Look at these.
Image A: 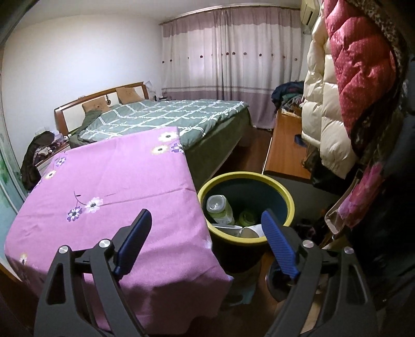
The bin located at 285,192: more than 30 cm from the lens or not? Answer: Yep.
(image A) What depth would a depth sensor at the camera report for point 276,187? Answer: I'd say 39.1 cm.
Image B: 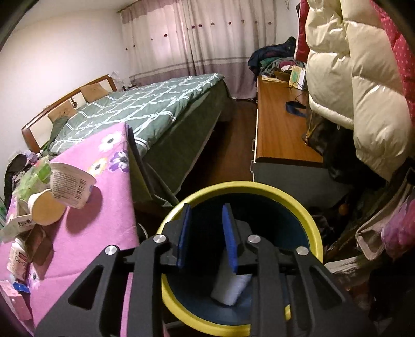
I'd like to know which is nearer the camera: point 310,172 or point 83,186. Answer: Pretty sure it's point 83,186.
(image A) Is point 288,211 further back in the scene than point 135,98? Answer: Nope.
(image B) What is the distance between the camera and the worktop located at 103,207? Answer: Around 19.7 cm.
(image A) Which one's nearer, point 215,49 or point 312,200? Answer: Point 312,200.
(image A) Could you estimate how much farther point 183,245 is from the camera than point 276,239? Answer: 13.2 cm more distance.
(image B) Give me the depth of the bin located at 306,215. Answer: I'd say 19.0 cm.
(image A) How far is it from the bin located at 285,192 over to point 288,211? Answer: Close to 5.7 cm.
